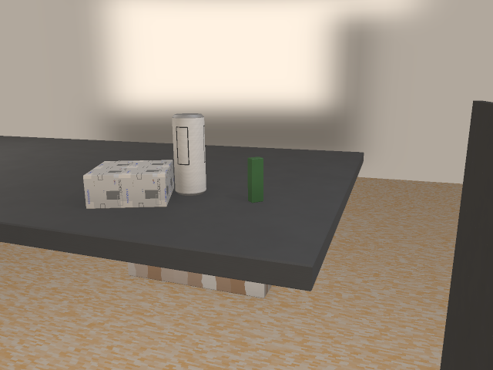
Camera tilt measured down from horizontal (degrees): 14
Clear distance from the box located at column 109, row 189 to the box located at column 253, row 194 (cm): 13
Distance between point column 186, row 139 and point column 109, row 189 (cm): 14
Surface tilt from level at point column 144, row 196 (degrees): 90
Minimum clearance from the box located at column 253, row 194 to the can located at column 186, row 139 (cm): 9
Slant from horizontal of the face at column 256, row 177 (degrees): 90
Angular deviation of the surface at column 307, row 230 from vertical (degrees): 90
